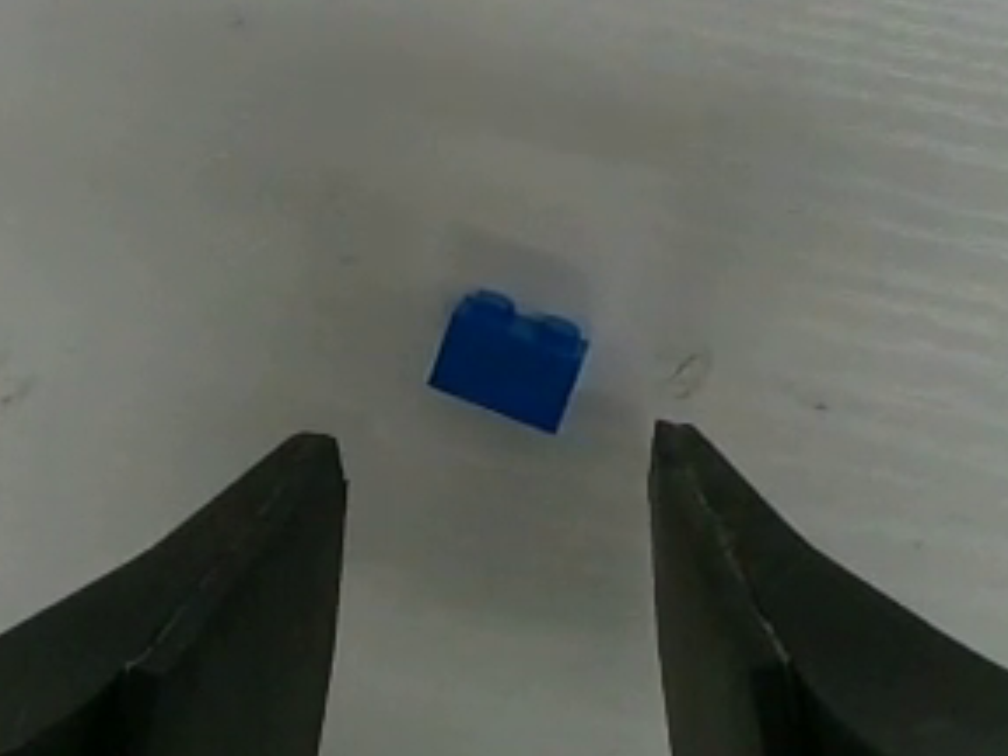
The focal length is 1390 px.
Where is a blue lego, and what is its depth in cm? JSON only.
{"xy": [509, 362], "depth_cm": 15.7}
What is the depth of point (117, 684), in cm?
8.2
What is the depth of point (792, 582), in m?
0.099
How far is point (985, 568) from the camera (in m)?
0.161
